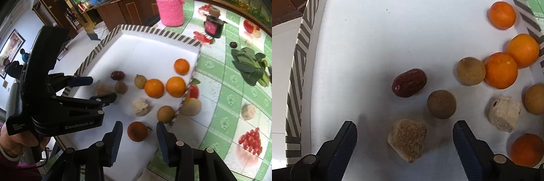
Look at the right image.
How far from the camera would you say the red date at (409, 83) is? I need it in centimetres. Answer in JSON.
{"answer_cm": 13.5}
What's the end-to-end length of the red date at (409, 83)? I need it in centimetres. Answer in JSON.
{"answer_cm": 2.9}
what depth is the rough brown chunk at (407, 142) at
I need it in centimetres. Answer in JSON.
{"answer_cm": 11.7}
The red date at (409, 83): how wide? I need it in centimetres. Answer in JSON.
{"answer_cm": 1.8}
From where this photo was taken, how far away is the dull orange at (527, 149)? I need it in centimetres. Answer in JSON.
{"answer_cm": 10.5}
